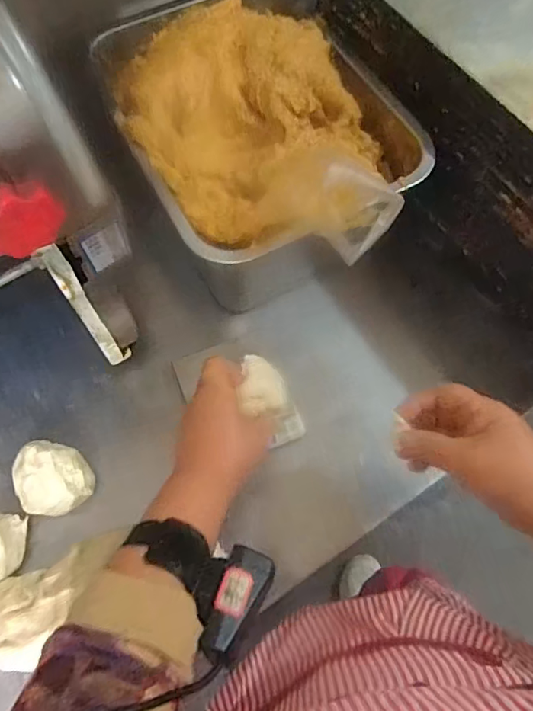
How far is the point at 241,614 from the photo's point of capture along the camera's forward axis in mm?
353

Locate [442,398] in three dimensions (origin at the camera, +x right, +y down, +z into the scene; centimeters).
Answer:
(13.1, 3.1, 40.2)

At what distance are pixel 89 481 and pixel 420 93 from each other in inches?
19.76

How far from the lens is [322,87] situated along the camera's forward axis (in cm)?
51.1

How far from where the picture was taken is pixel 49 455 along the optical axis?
0.488 metres

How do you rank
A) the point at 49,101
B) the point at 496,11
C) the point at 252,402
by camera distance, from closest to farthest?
the point at 49,101, the point at 252,402, the point at 496,11

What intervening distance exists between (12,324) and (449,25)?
1.839ft

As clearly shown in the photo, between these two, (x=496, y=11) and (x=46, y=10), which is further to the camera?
(x=46, y=10)

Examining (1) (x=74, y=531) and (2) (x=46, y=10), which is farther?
(2) (x=46, y=10)

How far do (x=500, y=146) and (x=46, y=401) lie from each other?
1.673 feet

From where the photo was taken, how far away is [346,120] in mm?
527

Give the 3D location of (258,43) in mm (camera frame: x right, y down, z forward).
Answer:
(-8, -304, 499)

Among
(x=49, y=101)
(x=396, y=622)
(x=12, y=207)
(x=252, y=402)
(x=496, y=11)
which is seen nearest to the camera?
(x=12, y=207)

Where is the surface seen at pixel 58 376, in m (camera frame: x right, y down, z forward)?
(-0.226, 0.023, 0.566)

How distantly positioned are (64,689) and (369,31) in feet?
2.010

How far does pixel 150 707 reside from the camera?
0.302 metres

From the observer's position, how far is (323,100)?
1.711 feet

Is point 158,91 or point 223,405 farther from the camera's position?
point 158,91

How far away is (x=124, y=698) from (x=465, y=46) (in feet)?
1.971

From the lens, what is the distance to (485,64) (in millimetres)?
505

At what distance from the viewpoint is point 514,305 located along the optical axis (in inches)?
22.71

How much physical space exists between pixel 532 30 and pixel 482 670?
22.29 inches

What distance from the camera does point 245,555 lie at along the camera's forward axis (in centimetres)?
37.9
